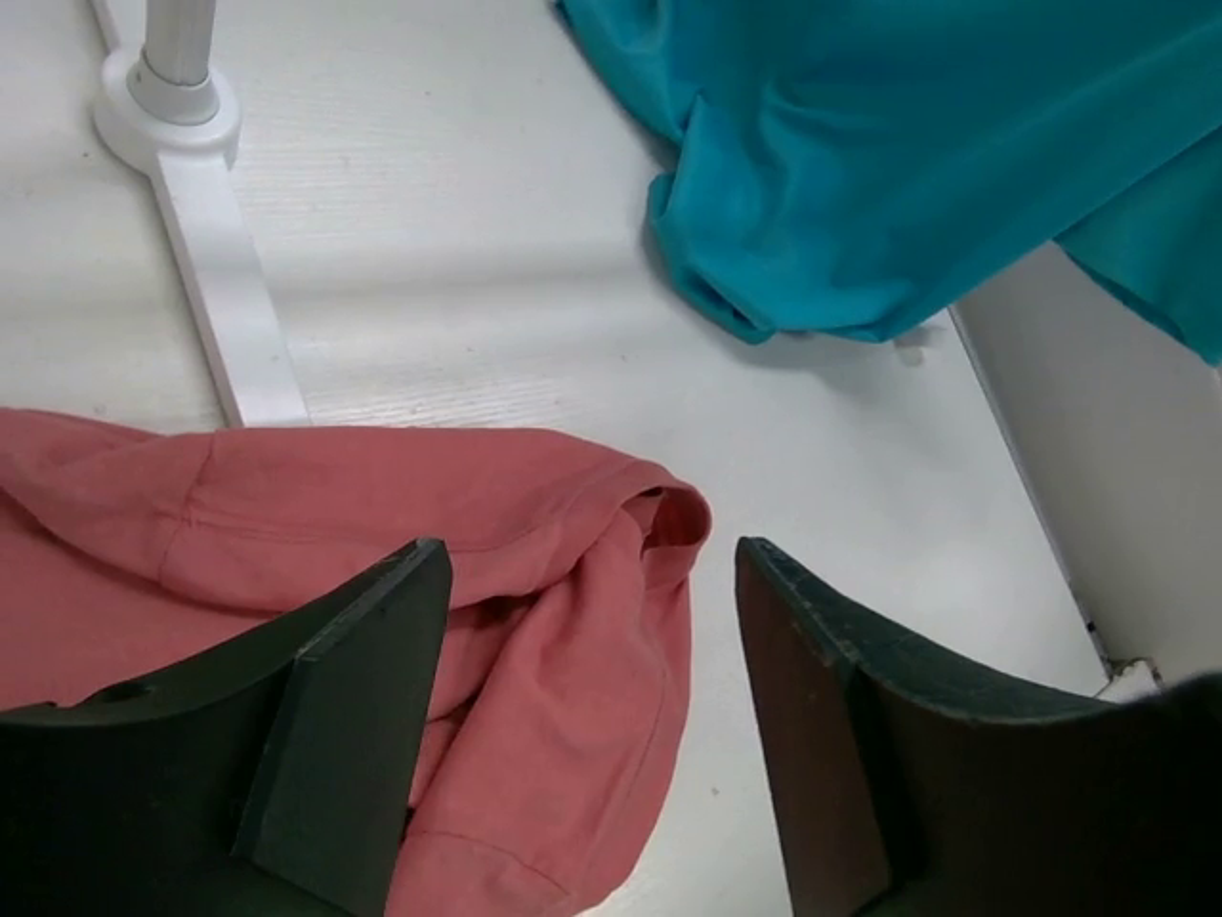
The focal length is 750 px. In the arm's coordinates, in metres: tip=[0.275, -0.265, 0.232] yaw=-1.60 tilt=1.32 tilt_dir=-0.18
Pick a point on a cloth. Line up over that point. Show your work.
Cloth: pixel (149, 545)
Going straight down, the gripper lands at: (352, 674)
Offset right in the picture ≈ -0.085 m
Offset up in the picture ≈ 0.033 m
Picture right, in the arm's axes = (cos(yaw), sin(yaw)) = (cos(-1.60), sin(-1.60)) = (-0.029, -1.000)
Picture up, in the arm's axes = (-sin(yaw), cos(yaw)) = (1.000, -0.029)
Move = offset right · picture right + offset up · picture up = -0.085 · (-0.029, -1.000) + 0.033 · (1.000, -0.029) = (0.035, 0.084) m
New position = tip + move = (0.275, -0.265) + (0.035, 0.084) = (0.310, -0.181) m
Distance to move = √(0.035² + 0.084²) = 0.091 m
Lined up before moving (within 0.02 m)? 0.091 ≥ 0.02, so no
